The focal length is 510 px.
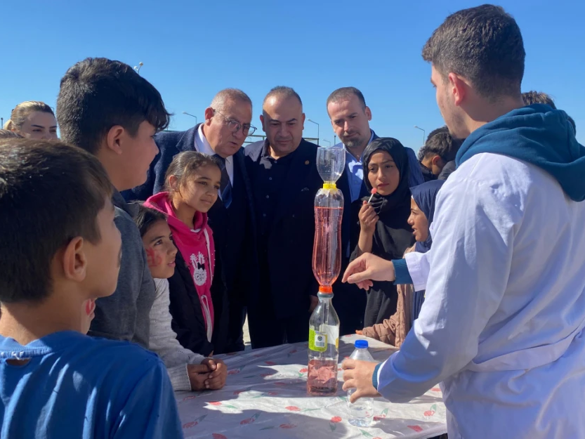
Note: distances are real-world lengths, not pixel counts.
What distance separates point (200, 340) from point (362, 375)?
1.05 metres

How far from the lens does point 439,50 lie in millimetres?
1492

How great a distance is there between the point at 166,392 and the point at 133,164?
90 cm

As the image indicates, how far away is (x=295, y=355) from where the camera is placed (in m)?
2.63

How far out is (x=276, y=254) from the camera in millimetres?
3601

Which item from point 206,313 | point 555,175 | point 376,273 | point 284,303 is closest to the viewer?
point 555,175

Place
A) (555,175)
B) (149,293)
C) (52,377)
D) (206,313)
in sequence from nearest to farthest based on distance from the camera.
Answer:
1. (52,377)
2. (555,175)
3. (149,293)
4. (206,313)

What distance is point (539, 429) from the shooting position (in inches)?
51.7

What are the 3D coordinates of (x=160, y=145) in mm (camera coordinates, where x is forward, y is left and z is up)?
(3761, 973, 544)

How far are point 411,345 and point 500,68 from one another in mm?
802

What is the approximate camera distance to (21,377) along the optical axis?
94 centimetres

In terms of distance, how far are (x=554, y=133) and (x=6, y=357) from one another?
1.39m

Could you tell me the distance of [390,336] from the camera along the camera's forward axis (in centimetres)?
287

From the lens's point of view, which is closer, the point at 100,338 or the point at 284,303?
the point at 100,338

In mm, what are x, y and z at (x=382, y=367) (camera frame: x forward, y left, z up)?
(1502, -268, -439)

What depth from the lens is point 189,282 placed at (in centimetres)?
249

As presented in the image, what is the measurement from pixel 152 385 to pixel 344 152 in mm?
2510

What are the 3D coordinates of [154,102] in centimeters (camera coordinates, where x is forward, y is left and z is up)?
(166, 45, 38)

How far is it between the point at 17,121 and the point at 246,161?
2.04m

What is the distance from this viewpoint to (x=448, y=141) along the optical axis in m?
5.32

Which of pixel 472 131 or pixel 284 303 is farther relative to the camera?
pixel 284 303

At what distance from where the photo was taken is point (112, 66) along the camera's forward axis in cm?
163

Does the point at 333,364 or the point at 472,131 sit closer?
the point at 472,131
